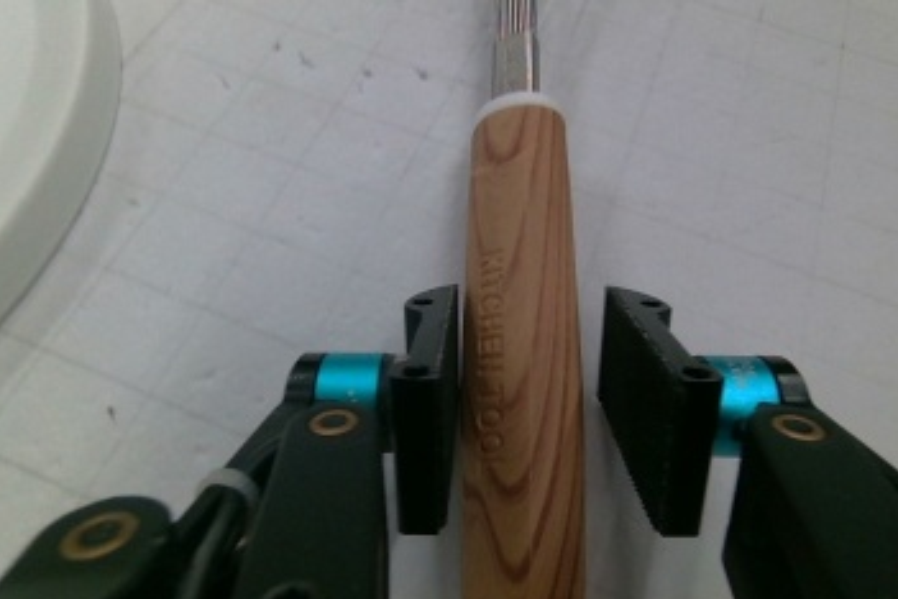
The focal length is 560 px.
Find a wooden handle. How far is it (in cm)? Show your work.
Position in the image: (520, 328)
Edge pixels: (464, 359), (579, 359)
Size in pixels = 579 - 464 = 115 px
Actual size ≈ 1.8 cm
Distance from the camera = focal length * actual size / size in pixels = 560 * 1.8 / 115 = 8.8 cm
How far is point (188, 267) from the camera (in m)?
0.118
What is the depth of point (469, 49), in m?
0.149
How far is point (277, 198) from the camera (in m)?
0.126
